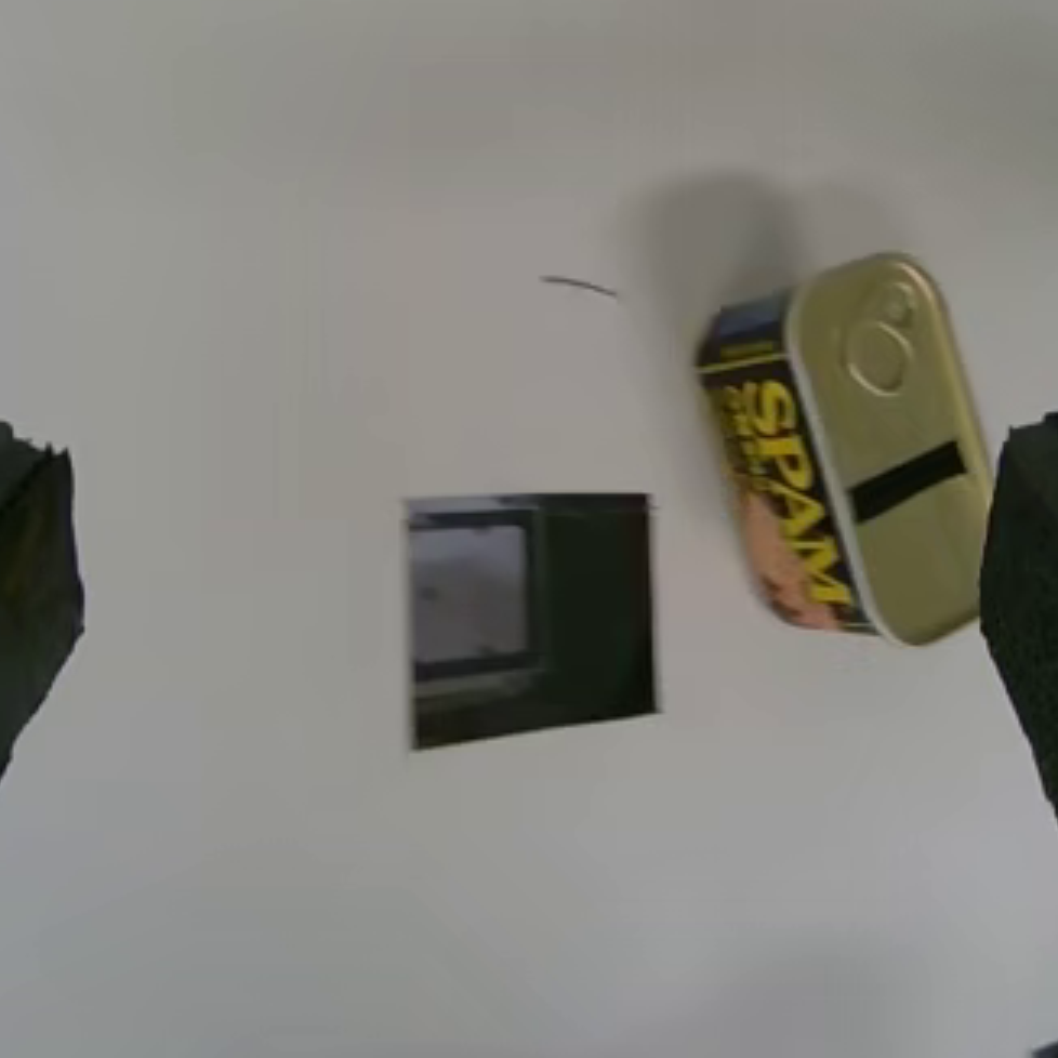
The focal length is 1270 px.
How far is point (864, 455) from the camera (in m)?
0.32
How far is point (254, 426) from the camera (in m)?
0.30
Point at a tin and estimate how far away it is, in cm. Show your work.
Location: (851, 442)
Edges: (804, 282), (905, 645)
Span in pixels = sqrt((905 - 804)**2 + (645 - 282)**2) = 377 px
True span ~ 9.6 cm
Depth = focal length * true span / span in pixels = 1270 * 9.6 / 377 = 32.3 cm
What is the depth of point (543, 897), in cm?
31.8
